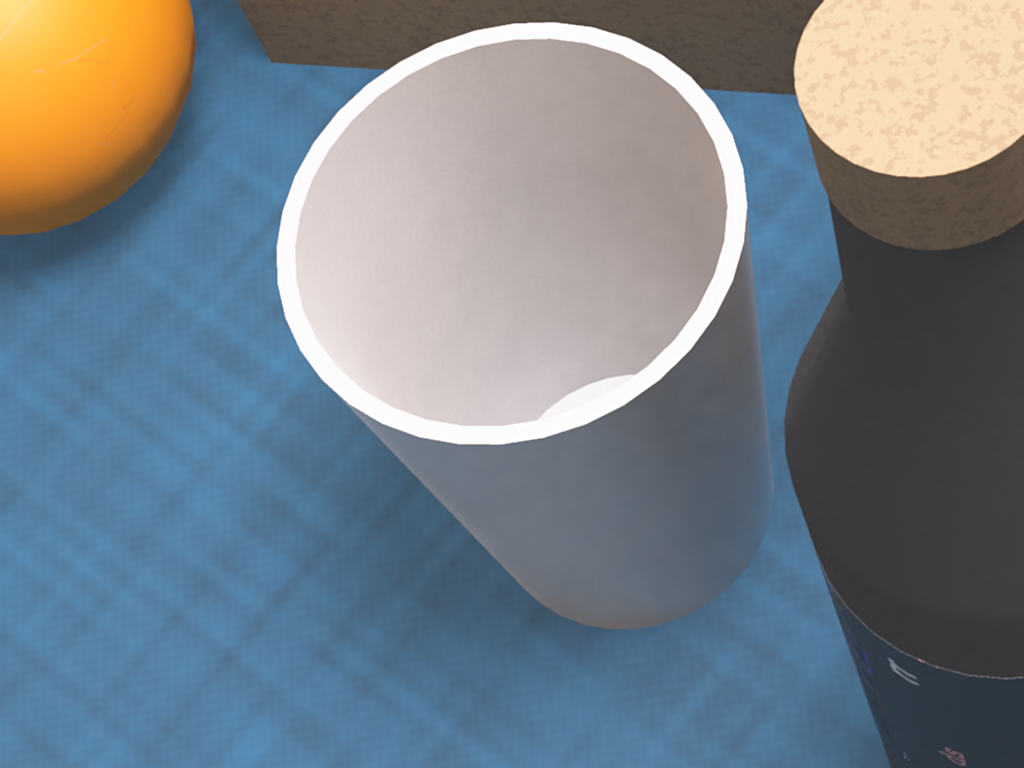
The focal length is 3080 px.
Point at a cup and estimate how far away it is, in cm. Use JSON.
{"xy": [538, 300], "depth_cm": 57.6}
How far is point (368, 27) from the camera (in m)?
0.64
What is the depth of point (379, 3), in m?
0.63
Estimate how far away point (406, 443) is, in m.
0.50
